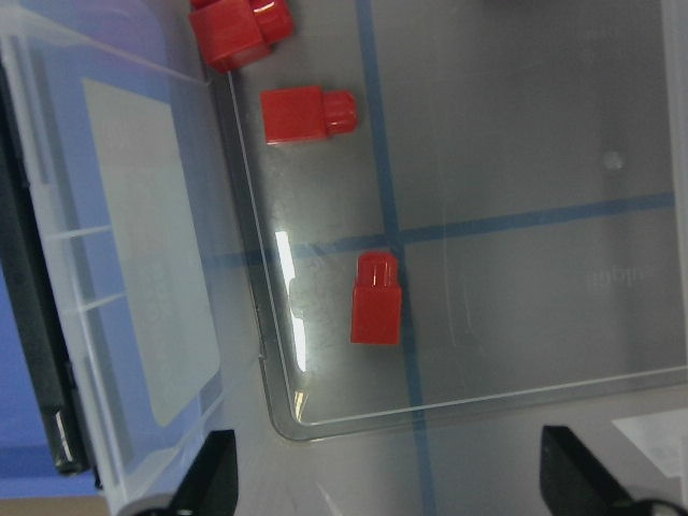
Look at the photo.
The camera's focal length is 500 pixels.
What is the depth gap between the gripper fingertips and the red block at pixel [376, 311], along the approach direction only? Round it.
0.16 m

